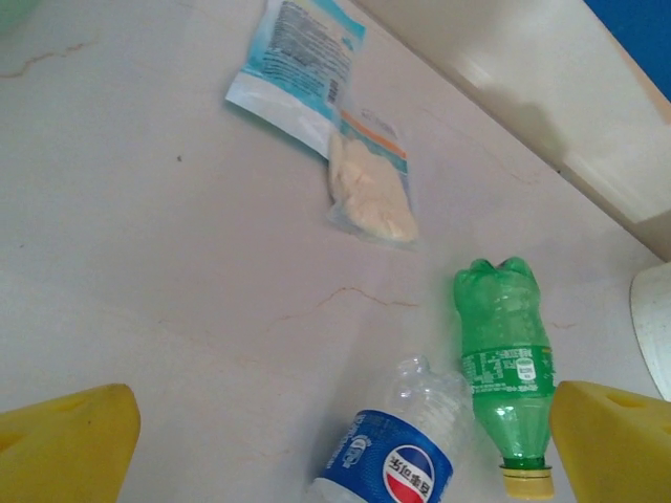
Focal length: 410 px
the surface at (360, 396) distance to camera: 0.25 m
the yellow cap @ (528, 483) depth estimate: 0.26 m
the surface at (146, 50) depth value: 0.25 m
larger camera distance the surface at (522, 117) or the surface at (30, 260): the surface at (522, 117)
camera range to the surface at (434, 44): 0.46 m
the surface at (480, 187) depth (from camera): 0.42 m
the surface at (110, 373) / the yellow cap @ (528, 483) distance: 0.25 m
